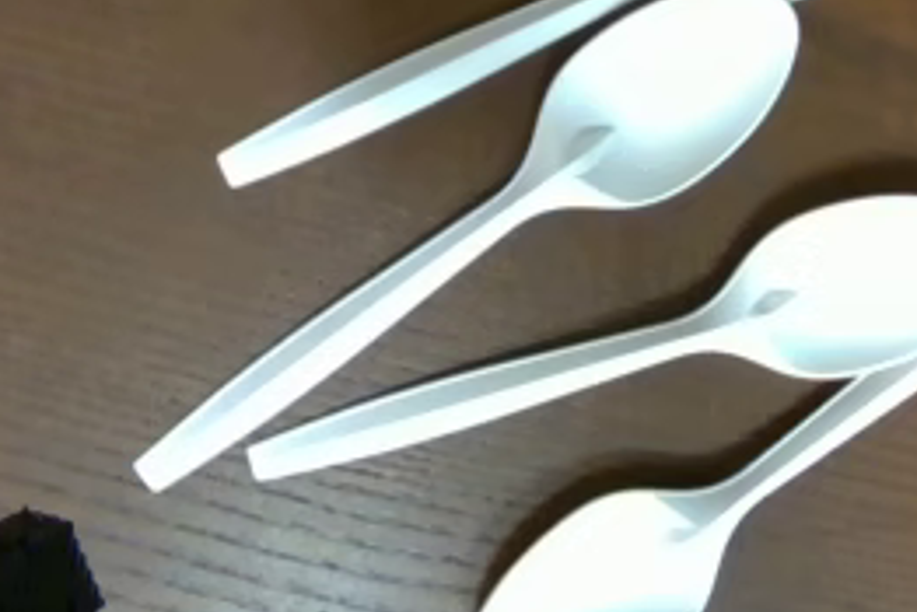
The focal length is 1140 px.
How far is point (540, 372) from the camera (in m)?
0.248
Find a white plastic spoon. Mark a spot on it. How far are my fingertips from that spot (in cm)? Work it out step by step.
Where the fingertips would meet: at (593, 578), depth ≈ 9.5 cm
White plastic spoon: at (663, 89), depth ≈ 24.3 cm
Forward = object depth − fingertip depth = 24.3 − 9.5 = 14.8 cm
Right of the fingertips ≈ 1.3 cm
Down from the fingertips ≈ -5.2 cm
Straight-line distance = √(forward² + right² + down²) = √(14.8² + 1.3² + (-5.2)²) = 15.7 cm
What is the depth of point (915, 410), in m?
0.260
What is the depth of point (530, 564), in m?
0.239
